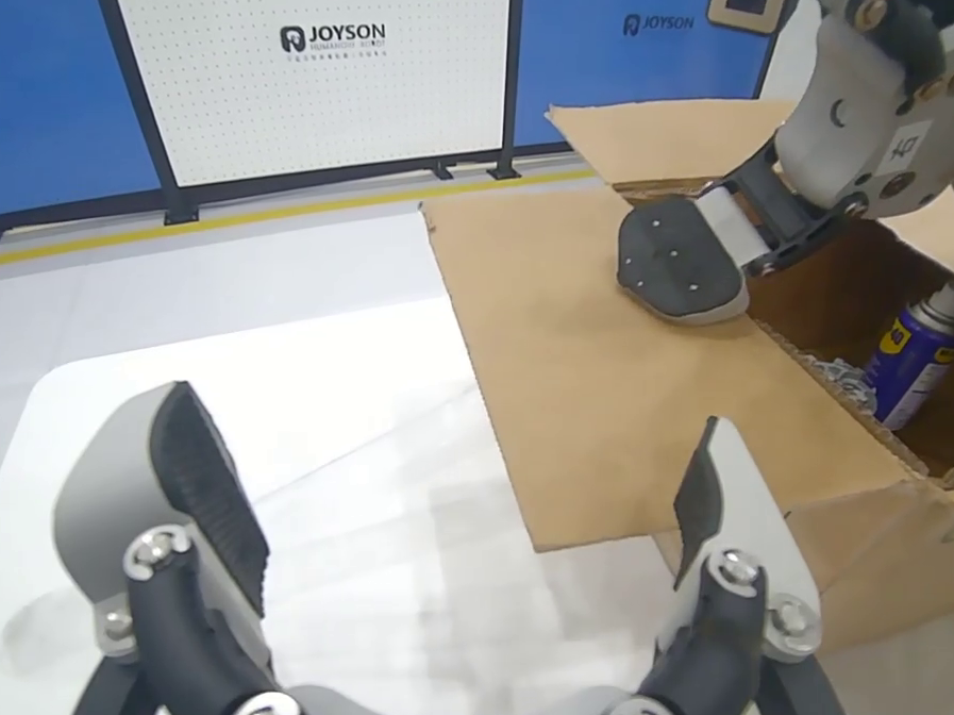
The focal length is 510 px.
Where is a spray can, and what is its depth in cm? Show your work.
Position in the image: (918, 354)
Endpoints: (888, 329), (946, 372)
Size in the image = √((946 − 888)² + (372 − 329)²) = 72 px
Physical size ≈ 4.6 cm
Distance = focal length × physical size ÷ size in the image = 510 × 4.6 ÷ 72 = 32.6 cm
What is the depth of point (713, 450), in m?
0.11
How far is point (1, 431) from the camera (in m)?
1.24
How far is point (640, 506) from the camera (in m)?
0.16
